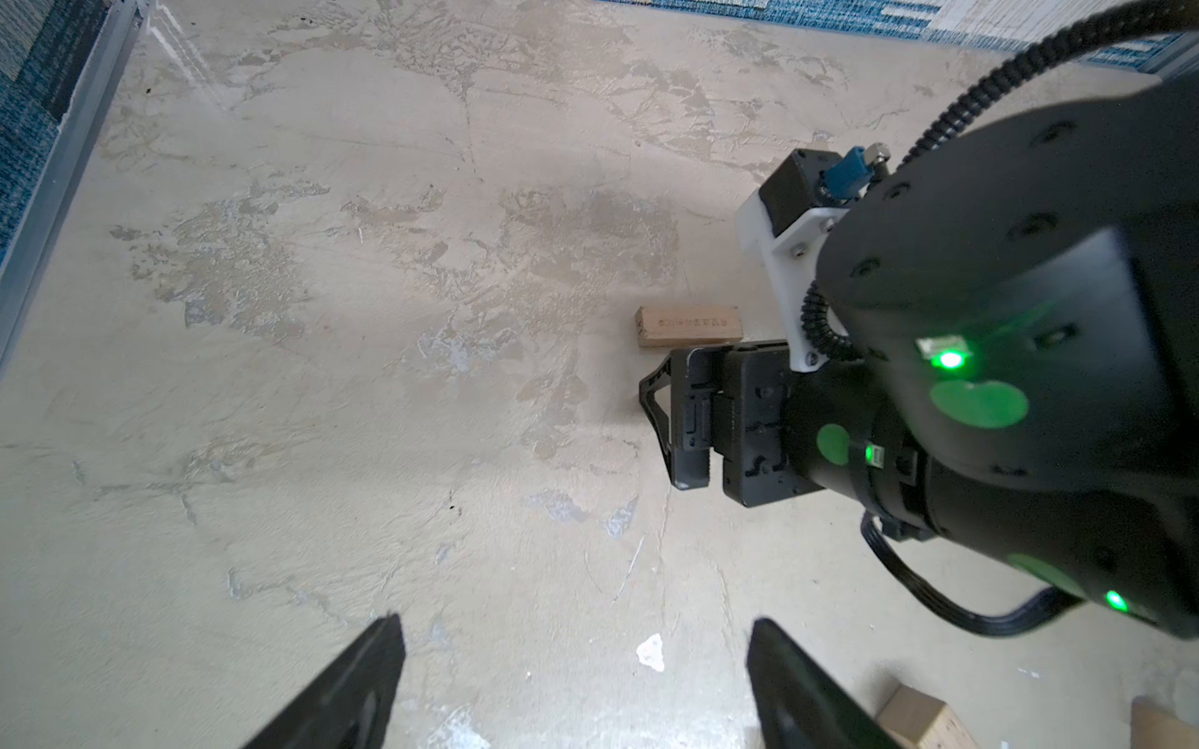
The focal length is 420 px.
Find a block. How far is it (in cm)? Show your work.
Pixel: (697, 323)
Opposite edges: (637, 326), (741, 325)
Size in pixels = sqrt((741 - 637)^2 + (326 - 325)^2) = 104 px
Actual size: about 7.8 cm
Depth = focal length * actual size / size in pixels = 420 * 7.8 / 104 = 31.5 cm
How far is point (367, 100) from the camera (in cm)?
34.3
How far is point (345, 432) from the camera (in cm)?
26.0
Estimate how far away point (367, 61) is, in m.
0.356
